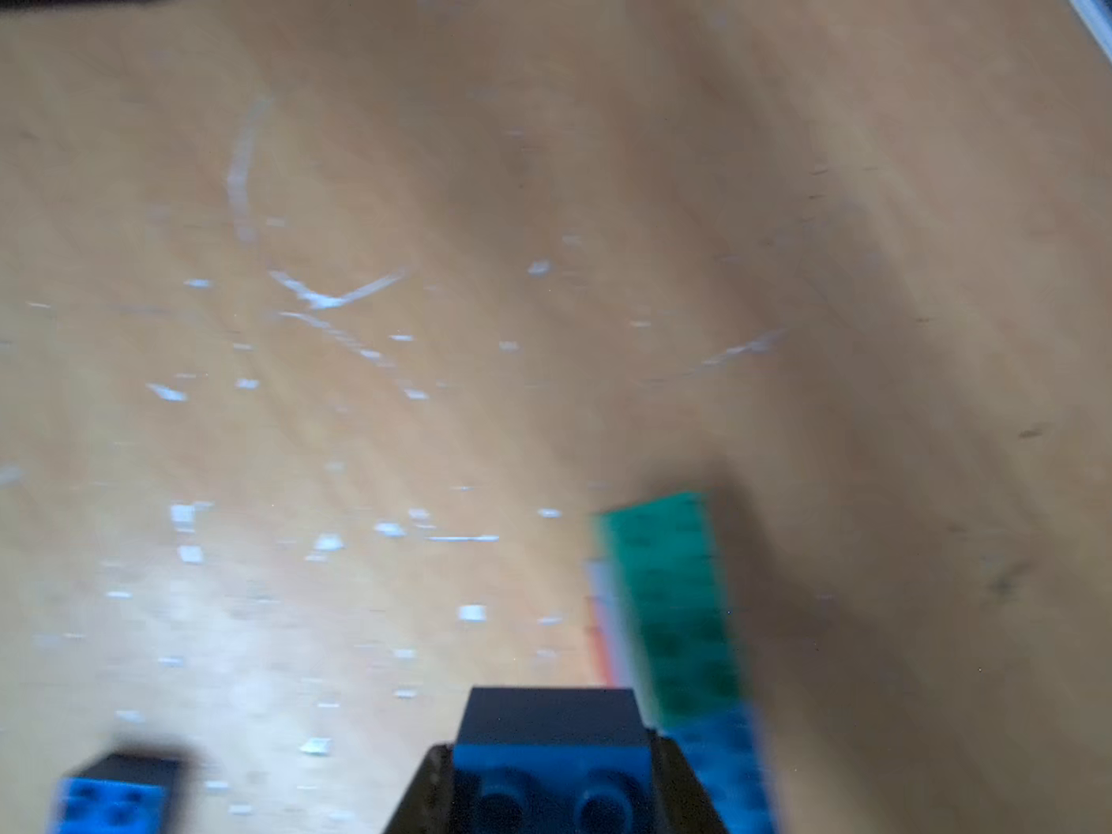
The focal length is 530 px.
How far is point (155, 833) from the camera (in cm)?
19.2
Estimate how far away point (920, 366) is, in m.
0.270
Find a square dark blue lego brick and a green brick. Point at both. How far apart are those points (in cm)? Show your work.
Square dark blue lego brick: pixel (553, 811), depth: about 7.5 cm
Green brick: pixel (659, 541), depth: about 16.9 cm
Difference across the image: about 4.5 cm
Depth difference = 16.9 - 7.5 = 9.4 cm
Straight-line distance = sqrt(difference across the image^2 + depth difference^2) = sqrt(4.5^2 + 9.4^2) = 10.4 cm
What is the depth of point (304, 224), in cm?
23.6
